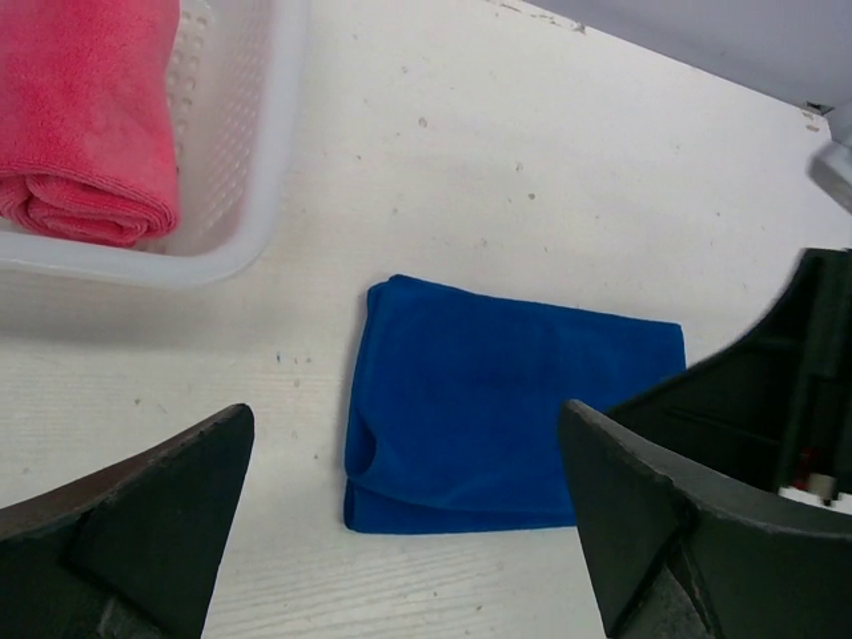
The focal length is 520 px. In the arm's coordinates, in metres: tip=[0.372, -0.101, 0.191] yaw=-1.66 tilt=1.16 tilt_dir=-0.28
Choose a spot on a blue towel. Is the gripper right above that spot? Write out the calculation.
Blue towel: pixel (466, 376)
Going straight down, the gripper lands at: (291, 441)
Error right in the picture ≈ 0.116 m
Error up in the picture ≈ 0.049 m
Picture right, in the arm's axes = (cos(yaw), sin(yaw)) = (cos(-1.66), sin(-1.66)) = (-0.089, -0.996)
Picture up, in the arm's axes = (-sin(yaw), cos(yaw)) = (0.996, -0.089)
Move = error right × picture right + error up × picture up = 0.116 × (-0.089, -0.996) + 0.049 × (0.996, -0.089) = (0.038, -0.120) m
New position = tip + move = (0.372, -0.101) + (0.038, -0.120) = (0.410, -0.221) m
Length of the move = √(0.038² + (-0.120)²) = 0.126 m
Lined up (within 0.02 m)? 0.126 ≥ 0.02, so no
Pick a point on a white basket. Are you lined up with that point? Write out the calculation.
White basket: pixel (234, 69)
Going straight down, the gripper lands at: (291, 441)
Error right in the picture ≈ -0.057 m
Error up in the picture ≈ 0.205 m
Picture right, in the arm's axes = (cos(yaw), sin(yaw)) = (cos(-1.66), sin(-1.66)) = (-0.089, -0.996)
Picture up, in the arm's axes = (-sin(yaw), cos(yaw)) = (0.996, -0.089)
Move = error right × picture right + error up × picture up = -0.057 × (-0.089, -0.996) + 0.205 × (0.996, -0.089) = (0.209, 0.039) m
New position = tip + move = (0.372, -0.101) + (0.209, 0.039) = (0.581, -0.062) m
Length of the move = √(0.209² + 0.039²) = 0.213 m
Lined up (within 0.02 m)? 0.213 ≥ 0.02, so no
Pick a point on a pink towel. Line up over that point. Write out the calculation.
Pink towel: pixel (87, 147)
Going straight down, the gripper lands at: (291, 441)
Error right in the picture ≈ -0.110 m
Error up in the picture ≈ 0.114 m
Picture right, in the arm's axes = (cos(yaw), sin(yaw)) = (cos(-1.66), sin(-1.66)) = (-0.089, -0.996)
Picture up, in the arm's axes = (-sin(yaw), cos(yaw)) = (0.996, -0.089)
Move = error right × picture right + error up × picture up = -0.110 × (-0.089, -0.996) + 0.114 × (0.996, -0.089) = (0.123, 0.099) m
New position = tip + move = (0.372, -0.101) + (0.123, 0.099) = (0.495, -0.002) m
Length of the move = √(0.123² + 0.099²) = 0.158 m
Lined up already (within 0.02 m)? 0.158 ≥ 0.02, so no
